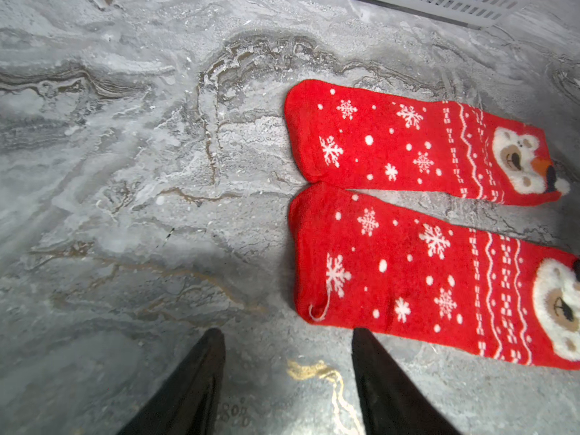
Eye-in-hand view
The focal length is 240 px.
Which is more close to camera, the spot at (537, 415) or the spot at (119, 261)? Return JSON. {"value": "spot at (119, 261)"}
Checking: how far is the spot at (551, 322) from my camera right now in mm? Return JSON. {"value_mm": 187}
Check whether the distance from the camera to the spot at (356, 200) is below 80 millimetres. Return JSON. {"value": false}
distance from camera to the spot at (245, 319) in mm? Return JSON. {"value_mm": 136}
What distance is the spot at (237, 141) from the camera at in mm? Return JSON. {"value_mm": 162}
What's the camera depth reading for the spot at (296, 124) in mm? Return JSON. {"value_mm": 169}
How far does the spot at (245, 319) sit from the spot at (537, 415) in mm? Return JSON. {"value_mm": 201}
